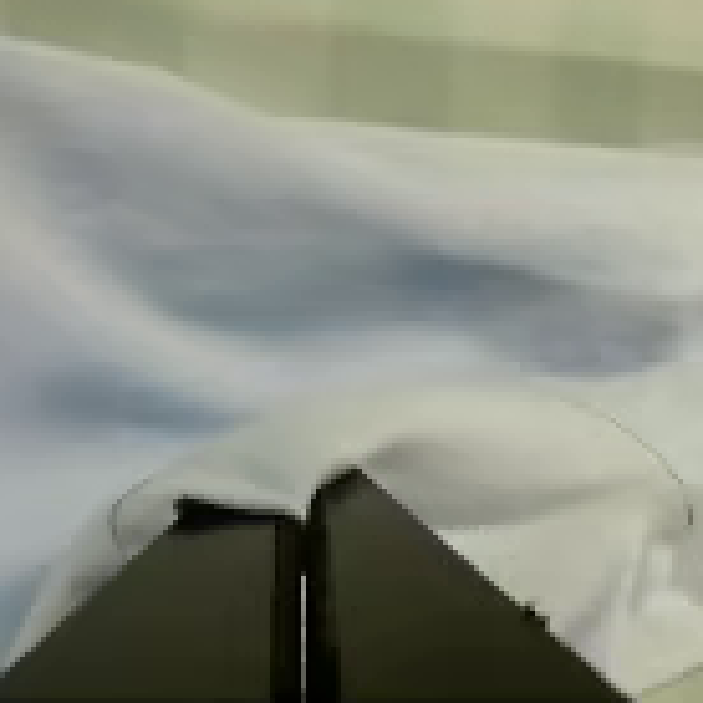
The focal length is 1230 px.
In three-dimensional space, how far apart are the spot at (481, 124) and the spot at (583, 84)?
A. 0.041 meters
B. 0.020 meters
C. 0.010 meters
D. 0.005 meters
A

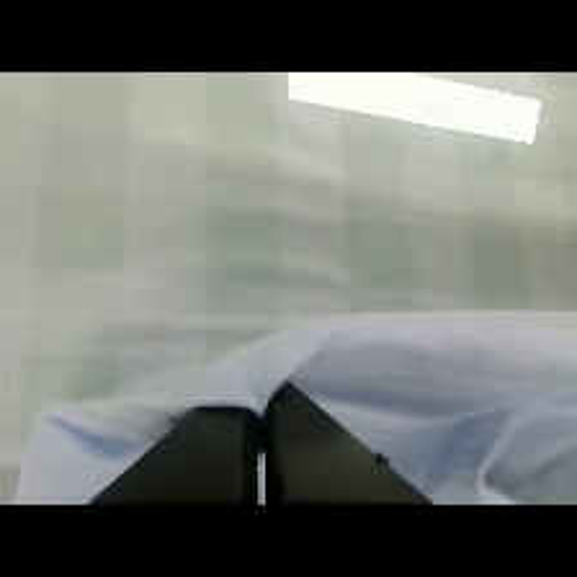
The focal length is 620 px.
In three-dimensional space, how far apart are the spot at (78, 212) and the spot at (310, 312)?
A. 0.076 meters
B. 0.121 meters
B

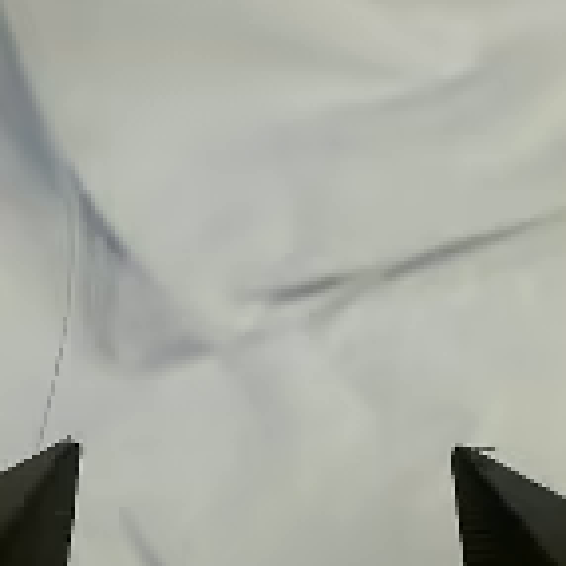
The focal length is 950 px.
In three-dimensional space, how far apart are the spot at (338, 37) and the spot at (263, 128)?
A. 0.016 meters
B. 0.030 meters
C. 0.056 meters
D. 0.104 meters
B

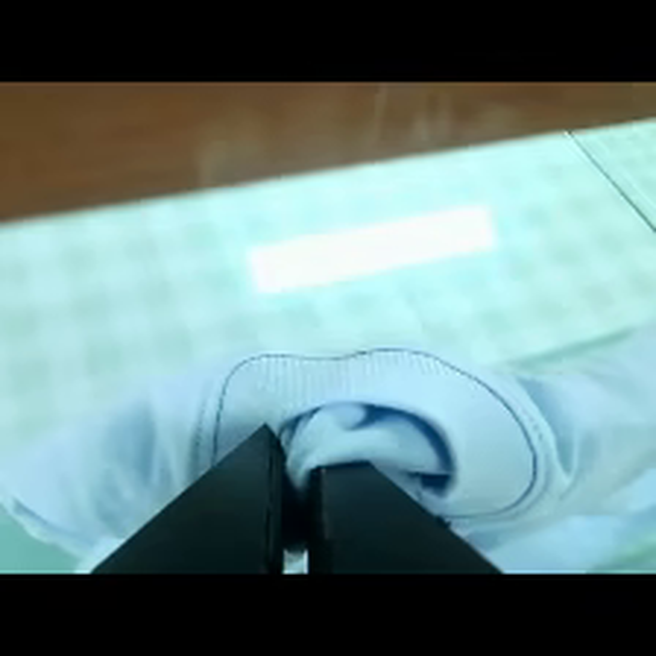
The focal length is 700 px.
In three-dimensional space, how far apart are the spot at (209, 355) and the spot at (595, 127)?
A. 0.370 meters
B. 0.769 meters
B

